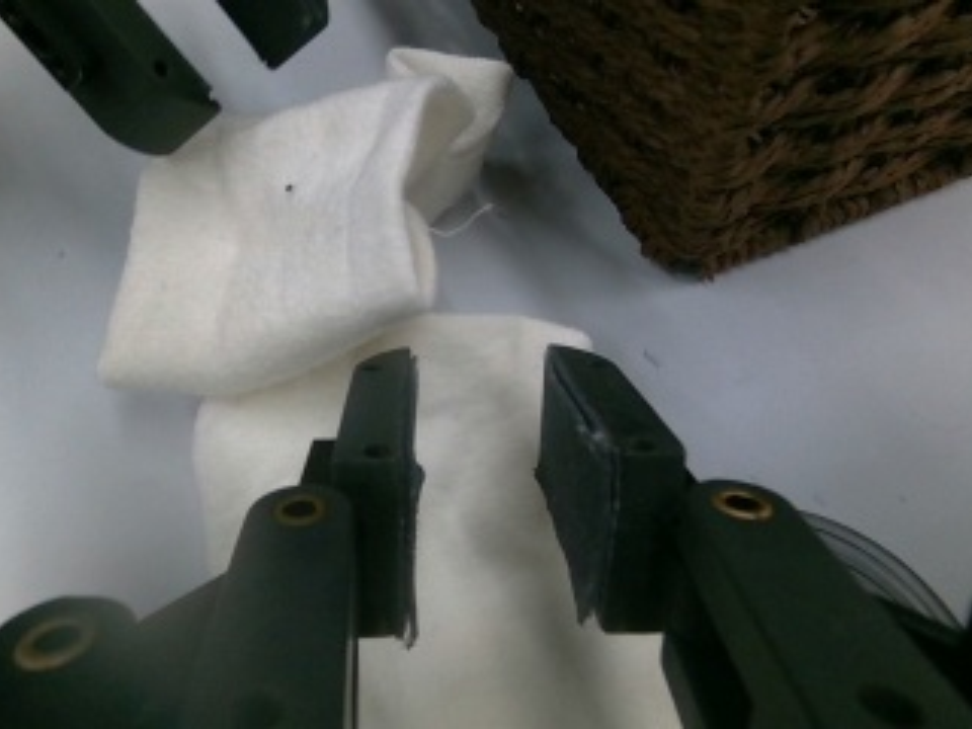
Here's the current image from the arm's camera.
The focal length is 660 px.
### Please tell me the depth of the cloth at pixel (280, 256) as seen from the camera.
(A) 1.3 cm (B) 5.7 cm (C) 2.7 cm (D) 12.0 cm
D

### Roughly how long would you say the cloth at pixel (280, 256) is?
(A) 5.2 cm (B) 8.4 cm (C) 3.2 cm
B

